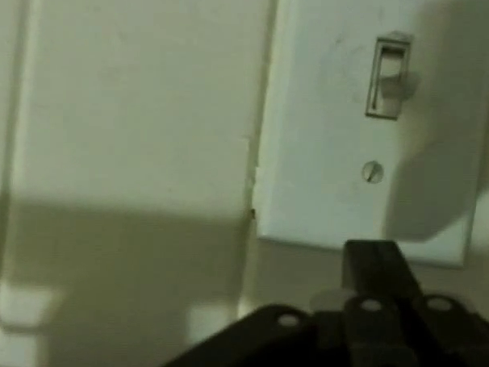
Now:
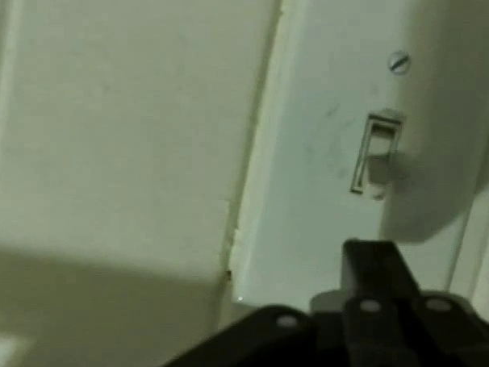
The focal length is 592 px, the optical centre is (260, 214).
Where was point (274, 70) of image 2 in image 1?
[282, 8]
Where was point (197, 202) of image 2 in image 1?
[217, 141]
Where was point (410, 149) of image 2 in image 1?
[420, 68]
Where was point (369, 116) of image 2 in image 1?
[378, 40]
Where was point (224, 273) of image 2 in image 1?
[248, 211]
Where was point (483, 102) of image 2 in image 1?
out of view
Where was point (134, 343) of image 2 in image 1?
[164, 287]
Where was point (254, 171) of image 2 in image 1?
[270, 106]
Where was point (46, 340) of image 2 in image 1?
[79, 290]
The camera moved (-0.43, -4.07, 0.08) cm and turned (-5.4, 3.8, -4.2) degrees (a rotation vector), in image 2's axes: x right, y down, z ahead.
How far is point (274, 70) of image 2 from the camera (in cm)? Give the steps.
Same point in image 1: (282, 8)
Lens distortion: small
With the camera's turn undone = (282, 8) rotated by (5.4, -3.8, 4.2) degrees = (261, -56)
Disparity in y = -56 − 70 = -126 px
Pixels from centre = -56 − 214 = -270 px
Depth = (focal length × move down − pixels from centre × move ahead) ÷ disparity = (592 × (-4.07) − (-270) × 0.08) ÷ (-126) = (-2409.44 − (-21.6)) ÷ (-126) = -2387.84 ÷ (-126) = 19.0 cm
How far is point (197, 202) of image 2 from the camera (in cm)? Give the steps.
Same point in image 1: (217, 141)
Lens distortion: small
With the camera's turn undone = (217, 141) rotated by (5.4, -3.8, 4.2) degrees = (184, 78)
Disparity in y = 78 − 202 = -124 px
Pixels from centre = 78 − 214 = -136 px
Depth = (focal length × move down − pixels from centre × move ahead) ÷ disparity = (592 × (-4.07) − (-136) × 0.08) ÷ (-124) = (-2409.44 − (-10.88)) ÷ (-124) = -2398.56 ÷ (-124) = 19.3 cm
